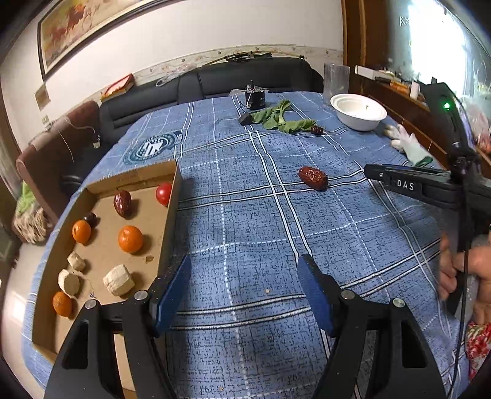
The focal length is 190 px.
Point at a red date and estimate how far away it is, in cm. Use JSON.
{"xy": [122, 199], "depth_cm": 23.1}
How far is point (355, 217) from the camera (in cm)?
20.7
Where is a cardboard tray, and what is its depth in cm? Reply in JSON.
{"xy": [167, 221], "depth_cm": 18.8}
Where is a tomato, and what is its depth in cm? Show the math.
Pixel: (163, 194)
Edges: (160, 204), (165, 182)
Apparent size = √((165 - 160)² + (204 - 182)²) = 23 px
Real size ≈ 3.0 cm
Depth = focal length · real size / apparent size = 190 · 3.0 / 23 = 24.8 cm
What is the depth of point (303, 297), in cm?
15.0
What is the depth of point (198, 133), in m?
0.41
